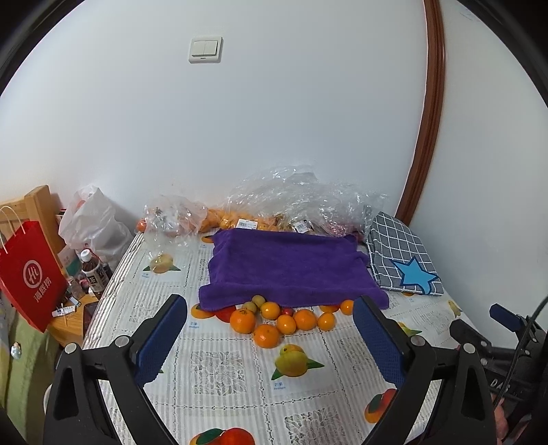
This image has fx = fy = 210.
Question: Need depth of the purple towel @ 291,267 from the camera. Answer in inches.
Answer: 19 inches

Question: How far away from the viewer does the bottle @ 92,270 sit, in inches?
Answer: 15 inches

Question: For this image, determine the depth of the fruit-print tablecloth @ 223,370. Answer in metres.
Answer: 0.26 metres

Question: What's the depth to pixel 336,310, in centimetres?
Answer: 40 centimetres

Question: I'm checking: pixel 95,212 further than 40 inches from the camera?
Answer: nope

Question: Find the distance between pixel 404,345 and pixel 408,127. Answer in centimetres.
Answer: 85 centimetres

